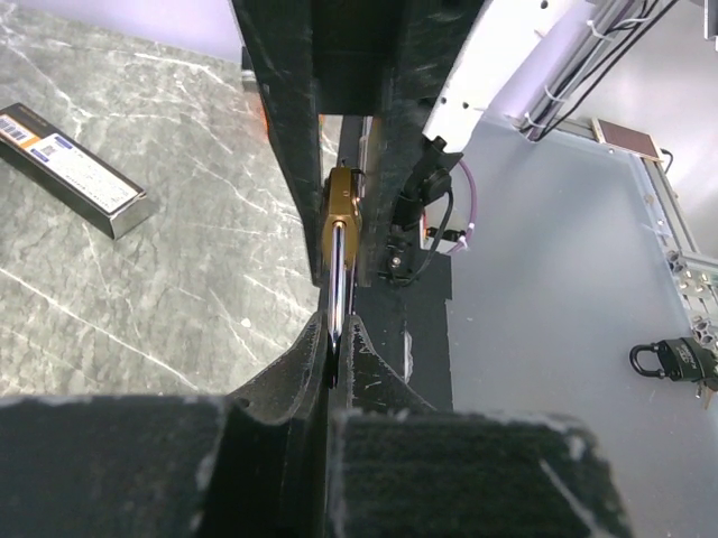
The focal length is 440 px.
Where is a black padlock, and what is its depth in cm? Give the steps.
Location: (674, 360)
Edges: (671, 380), (680, 337)
Size in pixels = sqrt((680 - 671)^2 + (380 - 337)^2) = 44 px
True size ≈ 5.9 cm
Depth = focal length * true size / size in pixels = 440 * 5.9 / 44 = 59.0 cm
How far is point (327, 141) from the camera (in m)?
0.632
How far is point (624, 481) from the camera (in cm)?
47.2
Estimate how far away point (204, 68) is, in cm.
64.8
